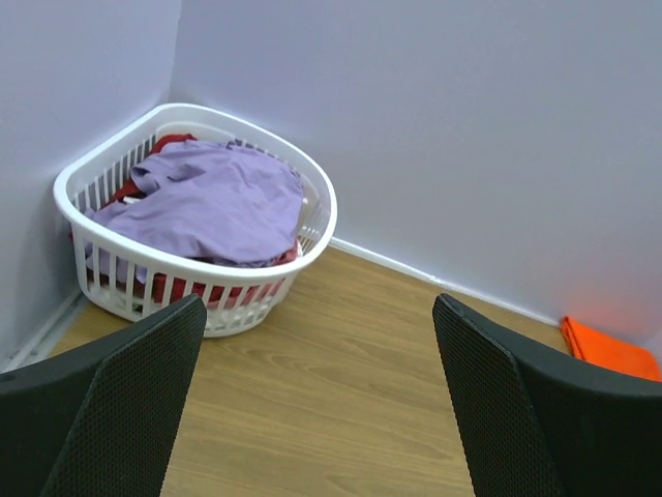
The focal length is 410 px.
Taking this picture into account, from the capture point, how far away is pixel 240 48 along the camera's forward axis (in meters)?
0.67

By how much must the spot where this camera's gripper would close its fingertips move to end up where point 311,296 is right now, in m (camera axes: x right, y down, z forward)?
(-0.032, 0.056, 0.557)

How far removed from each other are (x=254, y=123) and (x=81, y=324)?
44.4 cm

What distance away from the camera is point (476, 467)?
0.11 meters

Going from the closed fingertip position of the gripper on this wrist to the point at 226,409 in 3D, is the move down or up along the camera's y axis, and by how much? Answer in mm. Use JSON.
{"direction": "down", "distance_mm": 173}

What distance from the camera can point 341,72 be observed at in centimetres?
67.8

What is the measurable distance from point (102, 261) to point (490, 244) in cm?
71.4

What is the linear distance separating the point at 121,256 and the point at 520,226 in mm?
725

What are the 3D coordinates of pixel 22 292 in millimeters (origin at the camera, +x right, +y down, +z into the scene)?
(-362, 45, 465)

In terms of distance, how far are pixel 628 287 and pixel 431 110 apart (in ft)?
2.02

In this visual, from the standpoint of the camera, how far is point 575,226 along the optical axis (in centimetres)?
81.3

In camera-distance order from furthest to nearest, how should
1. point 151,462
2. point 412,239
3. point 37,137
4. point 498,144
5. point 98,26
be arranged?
point 412,239 → point 498,144 → point 98,26 → point 37,137 → point 151,462

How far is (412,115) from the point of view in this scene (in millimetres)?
710

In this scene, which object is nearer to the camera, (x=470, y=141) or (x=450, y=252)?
(x=470, y=141)

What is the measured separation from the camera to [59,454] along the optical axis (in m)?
0.07

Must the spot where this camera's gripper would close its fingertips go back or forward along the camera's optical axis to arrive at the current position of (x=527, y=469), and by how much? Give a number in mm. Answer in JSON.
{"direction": "back", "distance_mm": 70}

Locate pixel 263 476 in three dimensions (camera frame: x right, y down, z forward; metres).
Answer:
(-0.080, 0.252, 0.455)

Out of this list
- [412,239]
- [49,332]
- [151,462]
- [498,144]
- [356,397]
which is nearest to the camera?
[151,462]

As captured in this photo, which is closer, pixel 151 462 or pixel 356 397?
pixel 151 462

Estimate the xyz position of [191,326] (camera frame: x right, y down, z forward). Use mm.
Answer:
(-48, 25, 136)

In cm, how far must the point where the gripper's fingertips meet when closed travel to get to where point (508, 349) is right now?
7.4

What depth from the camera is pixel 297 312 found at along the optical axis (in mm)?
665

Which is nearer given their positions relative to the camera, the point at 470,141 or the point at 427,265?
the point at 470,141

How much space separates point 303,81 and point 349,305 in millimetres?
398

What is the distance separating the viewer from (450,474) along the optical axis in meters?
0.55

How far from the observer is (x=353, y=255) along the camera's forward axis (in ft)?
2.78

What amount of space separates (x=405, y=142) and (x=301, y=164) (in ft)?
0.64
